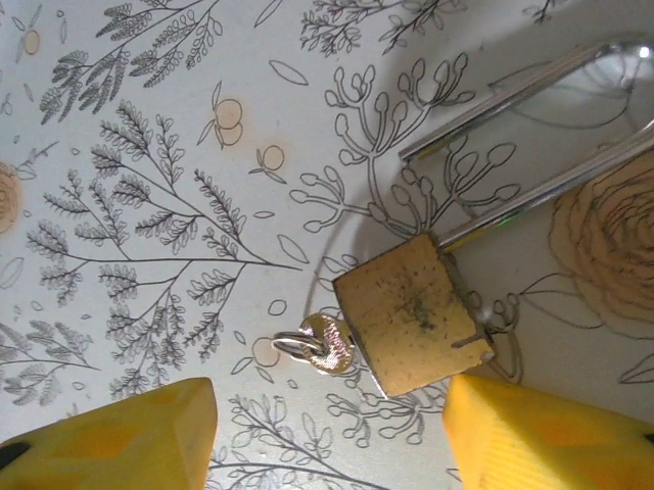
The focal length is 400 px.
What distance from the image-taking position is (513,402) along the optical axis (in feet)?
0.24

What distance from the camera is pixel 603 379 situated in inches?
3.20

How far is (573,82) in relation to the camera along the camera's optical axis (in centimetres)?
8.1

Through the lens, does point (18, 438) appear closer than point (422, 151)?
Yes

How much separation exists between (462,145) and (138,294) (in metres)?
0.11

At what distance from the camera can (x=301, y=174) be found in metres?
0.11

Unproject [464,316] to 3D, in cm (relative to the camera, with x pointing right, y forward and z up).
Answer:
(2.7, 8.1, -1.5)

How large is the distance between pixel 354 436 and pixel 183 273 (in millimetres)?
70

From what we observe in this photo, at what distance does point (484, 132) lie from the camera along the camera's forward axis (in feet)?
0.29

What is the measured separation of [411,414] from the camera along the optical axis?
0.10m

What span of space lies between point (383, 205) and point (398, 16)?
0.04m

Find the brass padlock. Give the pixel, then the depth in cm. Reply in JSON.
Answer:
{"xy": [414, 312], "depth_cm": 8.4}

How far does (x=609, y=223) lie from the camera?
8.0 cm

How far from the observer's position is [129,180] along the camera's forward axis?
0.13m

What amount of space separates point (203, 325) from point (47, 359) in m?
0.08

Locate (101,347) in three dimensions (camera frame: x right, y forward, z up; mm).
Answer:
(-83, 143, -37)

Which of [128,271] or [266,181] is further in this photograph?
[128,271]

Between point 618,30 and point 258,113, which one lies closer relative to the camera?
point 618,30
